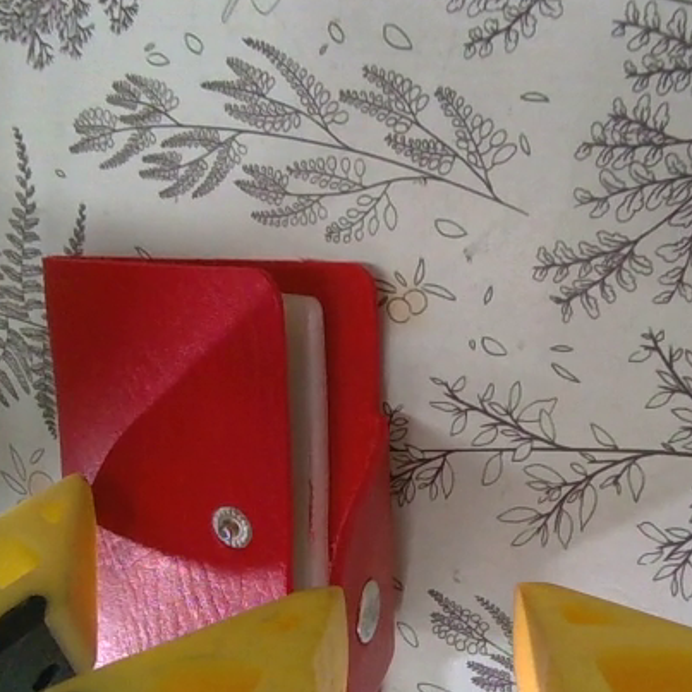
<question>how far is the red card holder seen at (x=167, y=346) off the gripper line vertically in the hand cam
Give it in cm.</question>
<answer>up by 1.7</answer>
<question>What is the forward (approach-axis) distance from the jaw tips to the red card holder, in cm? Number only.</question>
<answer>5.5</answer>
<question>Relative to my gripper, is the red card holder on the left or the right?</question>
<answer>left</answer>
